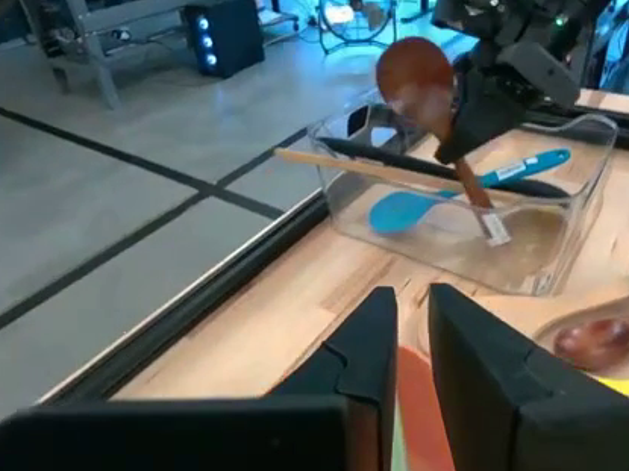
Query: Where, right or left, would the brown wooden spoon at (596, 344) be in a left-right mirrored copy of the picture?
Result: left
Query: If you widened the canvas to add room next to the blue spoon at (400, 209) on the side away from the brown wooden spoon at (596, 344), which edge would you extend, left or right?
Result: left
